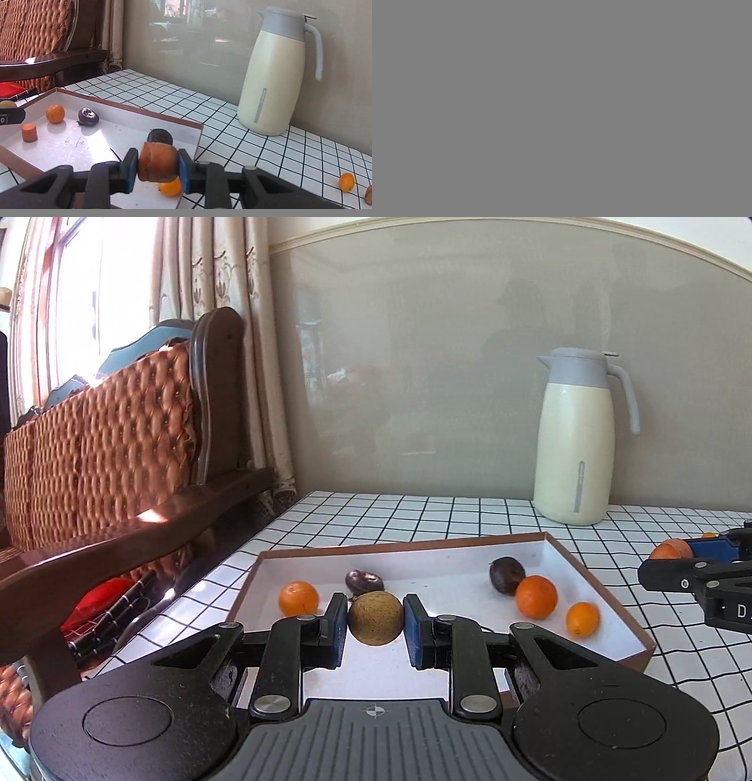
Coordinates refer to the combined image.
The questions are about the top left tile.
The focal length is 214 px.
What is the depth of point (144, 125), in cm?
39.6
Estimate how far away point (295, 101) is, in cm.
39.4
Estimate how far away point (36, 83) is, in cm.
74.9
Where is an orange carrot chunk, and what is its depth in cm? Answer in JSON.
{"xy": [158, 165], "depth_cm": 12.0}
